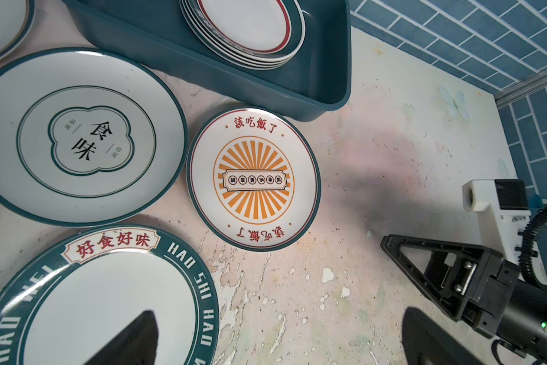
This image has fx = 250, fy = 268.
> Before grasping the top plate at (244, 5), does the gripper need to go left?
yes
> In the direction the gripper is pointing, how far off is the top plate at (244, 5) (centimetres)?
37.7 centimetres
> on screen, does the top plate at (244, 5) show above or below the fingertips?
above
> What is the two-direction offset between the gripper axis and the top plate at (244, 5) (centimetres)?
left: 4.5 centimetres and up: 13.3 centimetres
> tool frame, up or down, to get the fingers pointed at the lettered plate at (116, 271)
down
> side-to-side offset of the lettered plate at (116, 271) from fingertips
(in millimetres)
left: 156 millimetres
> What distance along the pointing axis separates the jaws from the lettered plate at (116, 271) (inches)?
4.7 inches
